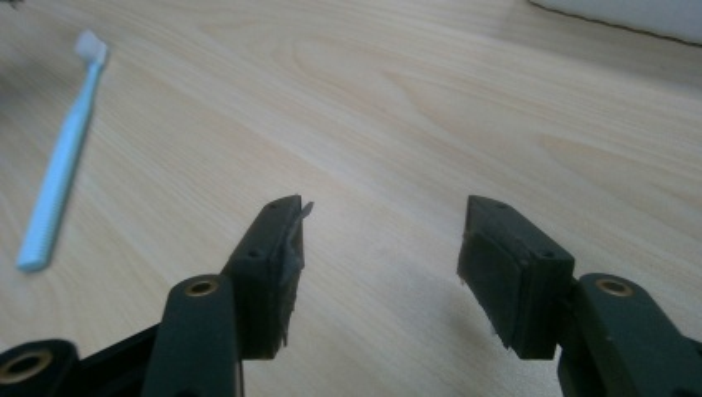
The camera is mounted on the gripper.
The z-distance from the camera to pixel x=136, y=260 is 0.16 m.
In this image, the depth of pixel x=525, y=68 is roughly 0.18 m.
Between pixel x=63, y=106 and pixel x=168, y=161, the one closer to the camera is pixel x=168, y=161.
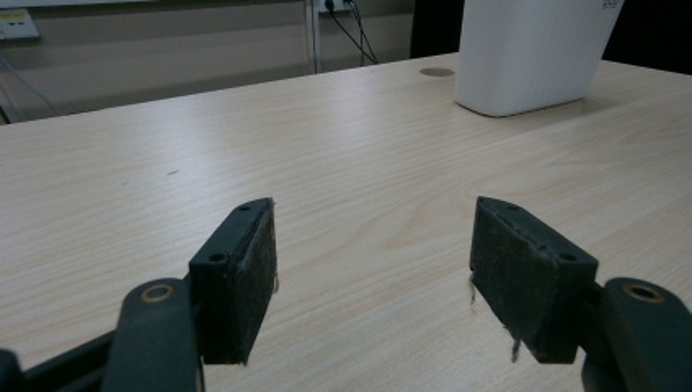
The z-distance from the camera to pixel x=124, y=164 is 0.28 m.
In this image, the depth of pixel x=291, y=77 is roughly 1.64 m.
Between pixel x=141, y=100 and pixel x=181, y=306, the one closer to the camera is pixel x=181, y=306.
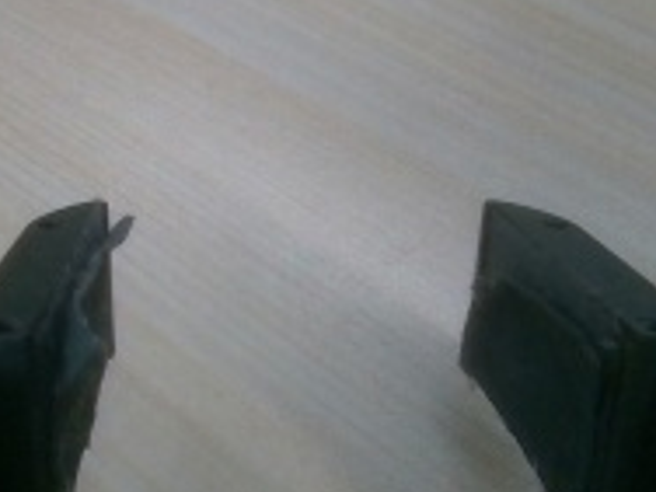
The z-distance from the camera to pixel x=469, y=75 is 0.15 m.
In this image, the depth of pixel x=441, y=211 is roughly 0.14 m.
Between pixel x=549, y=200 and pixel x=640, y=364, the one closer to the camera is pixel x=640, y=364.
